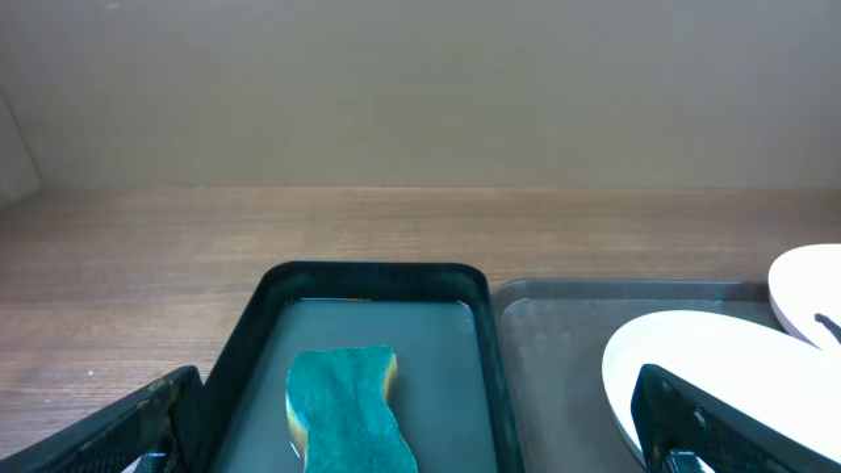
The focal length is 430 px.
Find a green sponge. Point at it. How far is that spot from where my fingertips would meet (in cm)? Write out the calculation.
Where the fingertips would meet: at (417, 388), depth ≈ 9.5 cm
Green sponge: at (348, 440), depth ≈ 23.4 cm
Ahead = object depth − fingertip depth = 23.4 − 9.5 = 13.9 cm
Right of the fingertips ≈ -3.9 cm
Down from the fingertips ≈ 7.8 cm
Total distance = √(ahead² + right² + down²) = √(13.9² + (-3.9)² + 7.8²) = 16.4 cm
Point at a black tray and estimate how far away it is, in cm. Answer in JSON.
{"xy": [561, 315], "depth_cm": 37.3}
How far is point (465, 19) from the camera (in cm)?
51.5
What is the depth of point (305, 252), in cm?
46.3
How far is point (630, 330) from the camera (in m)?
0.32
